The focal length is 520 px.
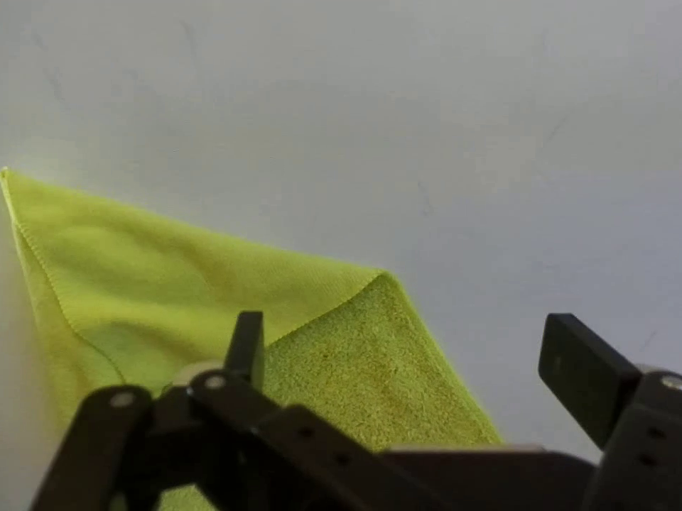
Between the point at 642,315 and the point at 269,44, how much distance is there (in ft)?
0.75

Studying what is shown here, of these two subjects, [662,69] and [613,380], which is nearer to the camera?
[613,380]

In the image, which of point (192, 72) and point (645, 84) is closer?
point (645, 84)

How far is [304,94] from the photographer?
272mm

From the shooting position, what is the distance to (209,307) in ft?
0.99

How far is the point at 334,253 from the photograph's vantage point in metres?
0.28

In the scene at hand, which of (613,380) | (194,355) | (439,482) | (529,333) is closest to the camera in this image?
(439,482)

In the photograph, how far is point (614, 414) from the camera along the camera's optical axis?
130 millimetres

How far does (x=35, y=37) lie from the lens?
29.7cm

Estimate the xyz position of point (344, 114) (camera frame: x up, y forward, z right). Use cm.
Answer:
(7.3, 27.0, 0.1)

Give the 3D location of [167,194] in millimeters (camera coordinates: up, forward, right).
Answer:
(36, 299, -102)

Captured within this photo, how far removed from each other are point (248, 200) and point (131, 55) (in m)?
0.10

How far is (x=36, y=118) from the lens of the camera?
308mm

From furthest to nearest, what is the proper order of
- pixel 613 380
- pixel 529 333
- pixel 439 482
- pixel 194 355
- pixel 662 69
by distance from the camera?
pixel 194 355 > pixel 529 333 > pixel 662 69 > pixel 613 380 > pixel 439 482

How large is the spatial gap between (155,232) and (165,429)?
8.40 inches

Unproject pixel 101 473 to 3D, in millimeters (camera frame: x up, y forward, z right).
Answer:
(-36, 84, -40)

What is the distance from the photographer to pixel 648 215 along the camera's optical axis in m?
0.25

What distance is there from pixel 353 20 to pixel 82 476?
0.24 meters

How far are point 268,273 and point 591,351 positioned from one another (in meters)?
0.19

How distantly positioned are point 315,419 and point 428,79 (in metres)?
0.21

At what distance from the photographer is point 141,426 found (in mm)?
98

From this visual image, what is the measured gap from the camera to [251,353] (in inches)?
5.03
